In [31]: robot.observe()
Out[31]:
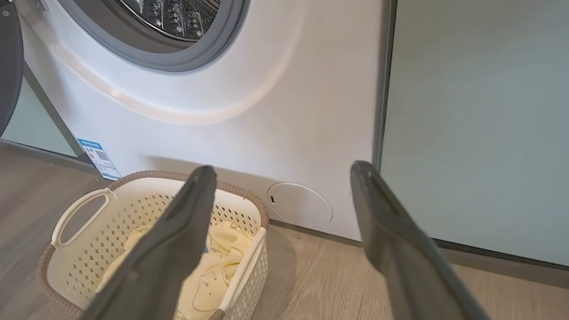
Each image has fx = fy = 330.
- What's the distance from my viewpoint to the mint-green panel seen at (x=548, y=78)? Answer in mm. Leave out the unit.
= 280
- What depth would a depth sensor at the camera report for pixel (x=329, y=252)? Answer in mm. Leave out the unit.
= 576
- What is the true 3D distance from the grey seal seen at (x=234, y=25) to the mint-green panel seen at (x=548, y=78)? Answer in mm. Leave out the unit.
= 316
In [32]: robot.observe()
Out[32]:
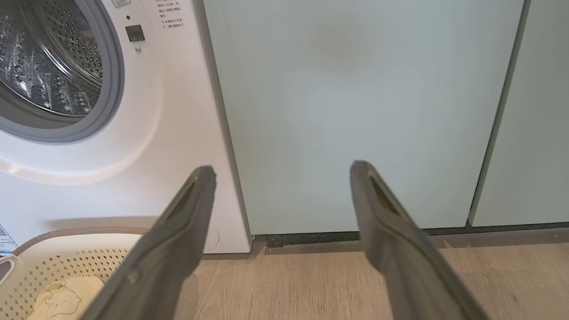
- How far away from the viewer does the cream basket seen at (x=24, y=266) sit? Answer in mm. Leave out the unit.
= 602
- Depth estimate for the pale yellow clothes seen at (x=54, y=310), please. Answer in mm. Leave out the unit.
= 560
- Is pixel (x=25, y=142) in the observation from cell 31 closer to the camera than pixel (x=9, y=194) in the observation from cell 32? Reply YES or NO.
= NO
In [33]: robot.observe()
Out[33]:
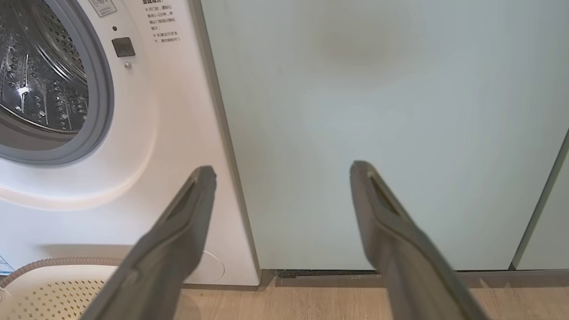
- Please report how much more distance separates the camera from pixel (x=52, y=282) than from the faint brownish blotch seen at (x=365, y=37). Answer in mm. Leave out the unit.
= 248
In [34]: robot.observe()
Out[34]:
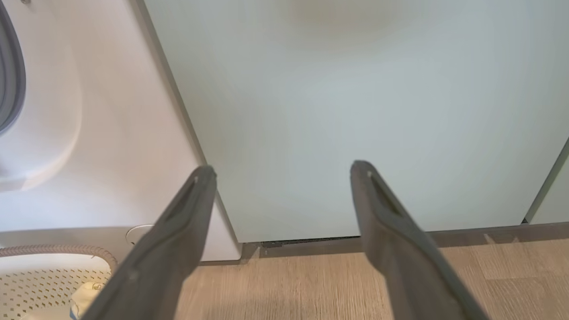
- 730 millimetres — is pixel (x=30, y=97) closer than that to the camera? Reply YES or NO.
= YES
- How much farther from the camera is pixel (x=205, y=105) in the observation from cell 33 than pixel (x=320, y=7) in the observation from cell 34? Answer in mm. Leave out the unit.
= 135
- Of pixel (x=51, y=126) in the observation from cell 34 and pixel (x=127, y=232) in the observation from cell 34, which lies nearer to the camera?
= pixel (x=51, y=126) in the observation from cell 34
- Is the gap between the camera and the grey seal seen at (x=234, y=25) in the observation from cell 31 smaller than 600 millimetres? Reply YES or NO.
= YES
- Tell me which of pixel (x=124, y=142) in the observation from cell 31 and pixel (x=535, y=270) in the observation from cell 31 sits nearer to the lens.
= pixel (x=535, y=270) in the observation from cell 31
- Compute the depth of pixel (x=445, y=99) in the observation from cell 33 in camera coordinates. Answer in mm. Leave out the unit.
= 372
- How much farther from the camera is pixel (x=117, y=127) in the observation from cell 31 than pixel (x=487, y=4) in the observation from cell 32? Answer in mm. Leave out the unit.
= 180
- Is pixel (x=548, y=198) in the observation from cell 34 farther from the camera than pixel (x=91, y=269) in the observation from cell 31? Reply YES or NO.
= NO
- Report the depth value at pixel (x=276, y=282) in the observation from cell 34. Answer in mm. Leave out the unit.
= 553
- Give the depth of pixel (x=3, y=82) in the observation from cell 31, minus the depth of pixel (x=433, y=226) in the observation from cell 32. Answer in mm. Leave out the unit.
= -189
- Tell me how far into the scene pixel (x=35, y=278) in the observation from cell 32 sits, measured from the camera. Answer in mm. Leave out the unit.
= 619
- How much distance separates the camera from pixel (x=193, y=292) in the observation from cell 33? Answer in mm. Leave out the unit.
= 662
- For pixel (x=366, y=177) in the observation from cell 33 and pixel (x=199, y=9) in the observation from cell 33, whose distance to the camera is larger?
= pixel (x=199, y=9) in the observation from cell 33
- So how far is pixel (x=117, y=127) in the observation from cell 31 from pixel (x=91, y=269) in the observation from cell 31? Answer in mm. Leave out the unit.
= 235
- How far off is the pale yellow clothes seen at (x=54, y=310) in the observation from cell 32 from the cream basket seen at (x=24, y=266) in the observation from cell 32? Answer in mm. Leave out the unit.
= 112
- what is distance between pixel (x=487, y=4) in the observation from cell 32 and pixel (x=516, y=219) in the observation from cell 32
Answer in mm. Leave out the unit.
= 417
